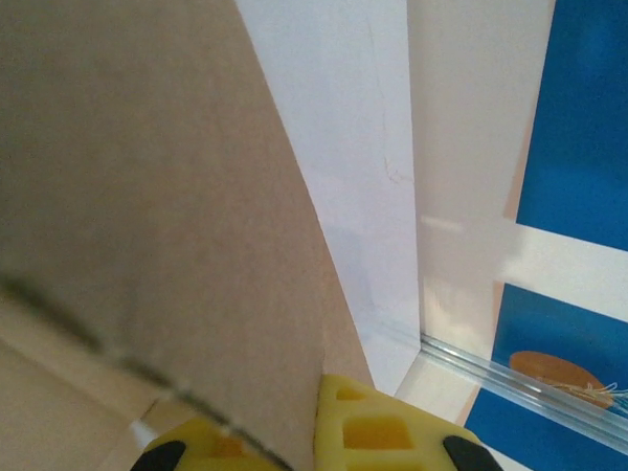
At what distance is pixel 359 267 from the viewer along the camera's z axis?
48.5 centimetres

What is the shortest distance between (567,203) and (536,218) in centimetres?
4.3

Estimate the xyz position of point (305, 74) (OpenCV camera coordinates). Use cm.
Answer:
(-0.7, -12.0, 30.9)

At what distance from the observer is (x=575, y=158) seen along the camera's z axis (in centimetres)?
42.4

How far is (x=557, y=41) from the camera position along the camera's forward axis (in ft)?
1.188

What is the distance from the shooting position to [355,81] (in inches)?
14.34

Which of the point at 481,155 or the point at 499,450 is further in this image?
the point at 499,450

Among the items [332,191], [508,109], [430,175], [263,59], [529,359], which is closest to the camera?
[263,59]

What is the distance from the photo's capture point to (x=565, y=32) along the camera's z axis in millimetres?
354

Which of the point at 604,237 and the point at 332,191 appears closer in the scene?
the point at 332,191

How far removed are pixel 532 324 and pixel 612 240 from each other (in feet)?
0.733

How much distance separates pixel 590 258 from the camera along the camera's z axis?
49.6cm

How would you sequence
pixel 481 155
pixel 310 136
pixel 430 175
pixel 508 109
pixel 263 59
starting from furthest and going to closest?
pixel 430 175 → pixel 481 155 → pixel 508 109 → pixel 310 136 → pixel 263 59

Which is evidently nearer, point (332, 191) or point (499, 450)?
point (332, 191)

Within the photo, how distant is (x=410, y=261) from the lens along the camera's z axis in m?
0.625

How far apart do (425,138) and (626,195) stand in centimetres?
21.7

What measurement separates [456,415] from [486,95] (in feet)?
1.953

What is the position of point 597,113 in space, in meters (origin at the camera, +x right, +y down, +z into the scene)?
(0.263, -0.113, 0.384)

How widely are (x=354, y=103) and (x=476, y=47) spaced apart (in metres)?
0.142

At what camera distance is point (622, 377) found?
0.608 meters

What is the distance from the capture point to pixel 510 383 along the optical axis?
2.521 ft

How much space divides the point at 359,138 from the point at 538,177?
0.219m

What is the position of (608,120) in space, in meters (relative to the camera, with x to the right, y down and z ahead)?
(0.273, -0.106, 0.383)
